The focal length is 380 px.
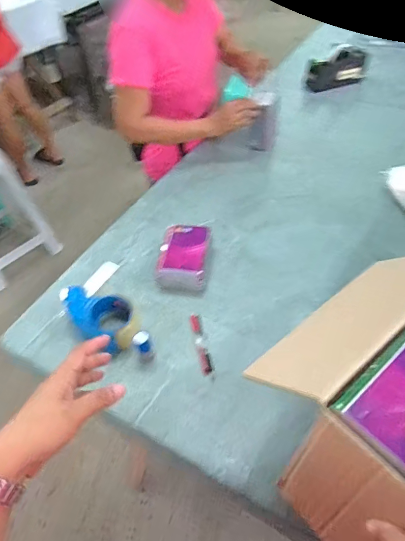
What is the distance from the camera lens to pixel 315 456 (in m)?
0.344

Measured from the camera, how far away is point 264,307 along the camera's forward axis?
737 mm

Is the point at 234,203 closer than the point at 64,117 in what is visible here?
Yes

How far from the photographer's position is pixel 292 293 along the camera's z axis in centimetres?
74.9

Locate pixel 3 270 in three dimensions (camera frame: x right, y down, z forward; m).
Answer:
(-0.946, 0.001, 1.827)

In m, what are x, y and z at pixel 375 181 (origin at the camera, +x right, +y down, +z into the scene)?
(0.437, -0.225, 0.968)

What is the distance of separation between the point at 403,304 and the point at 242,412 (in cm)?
31.8

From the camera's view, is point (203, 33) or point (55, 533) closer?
point (203, 33)

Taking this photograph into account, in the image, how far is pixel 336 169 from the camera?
40.05 inches

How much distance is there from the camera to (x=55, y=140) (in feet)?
8.512

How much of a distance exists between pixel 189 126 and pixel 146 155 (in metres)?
0.213

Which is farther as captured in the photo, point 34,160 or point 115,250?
point 34,160

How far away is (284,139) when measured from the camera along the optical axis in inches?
43.17

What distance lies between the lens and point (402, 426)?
0.317m

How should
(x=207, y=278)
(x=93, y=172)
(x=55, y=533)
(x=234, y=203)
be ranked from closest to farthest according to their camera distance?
(x=207, y=278)
(x=234, y=203)
(x=55, y=533)
(x=93, y=172)

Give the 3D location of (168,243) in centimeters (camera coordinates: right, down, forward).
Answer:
(-7.2, -5.7, 82.0)

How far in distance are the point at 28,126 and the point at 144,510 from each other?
2.293 meters

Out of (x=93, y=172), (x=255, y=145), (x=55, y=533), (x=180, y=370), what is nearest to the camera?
(x=180, y=370)

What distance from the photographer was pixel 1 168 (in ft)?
5.807

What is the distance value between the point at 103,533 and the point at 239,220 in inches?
42.54

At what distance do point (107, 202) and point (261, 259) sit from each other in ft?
6.118

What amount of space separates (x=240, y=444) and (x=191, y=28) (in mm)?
919

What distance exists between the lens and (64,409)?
35.4 cm
